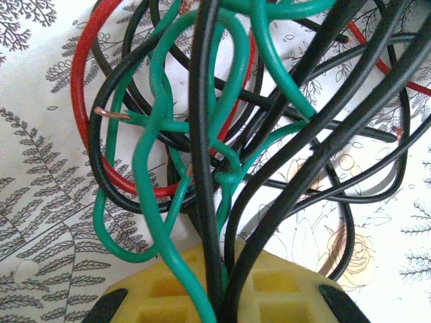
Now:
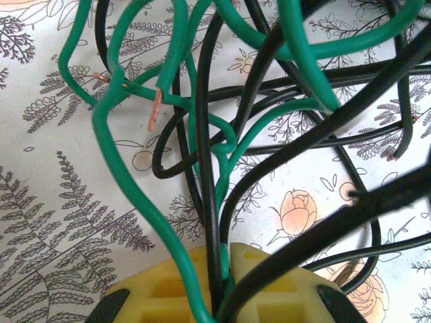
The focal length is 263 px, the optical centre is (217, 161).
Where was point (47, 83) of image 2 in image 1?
[69, 47]
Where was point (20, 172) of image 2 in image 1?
[44, 129]
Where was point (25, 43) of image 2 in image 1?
[47, 7]
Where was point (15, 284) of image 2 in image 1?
[42, 232]
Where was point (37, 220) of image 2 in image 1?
[61, 175]
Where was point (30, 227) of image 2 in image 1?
[55, 181]
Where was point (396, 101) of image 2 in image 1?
hidden
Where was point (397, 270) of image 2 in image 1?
[388, 233]
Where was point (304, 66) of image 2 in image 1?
moved
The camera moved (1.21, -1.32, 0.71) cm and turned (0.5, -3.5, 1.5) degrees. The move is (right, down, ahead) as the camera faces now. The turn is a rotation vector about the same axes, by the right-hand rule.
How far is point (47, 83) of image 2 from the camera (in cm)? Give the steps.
In image 1: (69, 47)
Lens distortion: small
With the camera's turn undone = (69, 47) rotated by (-0.5, 3.5, -1.5) degrees = (87, 57)
Parallax in x = 87 - 47 = 40 px
Pixels from centre = 87 - 217 = -130 px
Depth = (focal length * move right - pixels from centre * move ahead) / parallax = (263 * 1.21 - (-130) * 0.71) / 40 = (318.23 - (-92.3)) / 40 = 410.53 / 40 = 10.3 cm
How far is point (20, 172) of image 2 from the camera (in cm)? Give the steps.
In image 1: (44, 129)
Lens distortion: small
With the camera's turn undone = (44, 129) rotated by (-0.5, 3.5, -1.5) degrees = (66, 137)
Parallax in x = 66 - 20 = 46 px
Pixels from centre = 66 - 217 = -151 px
Depth = (focal length * move right - pixels from centre * move ahead) / parallax = (263 * 1.21 - (-151) * 0.71) / 46 = (318.23 - (-107.21)) / 46 = 425.44 / 46 = 9.2 cm
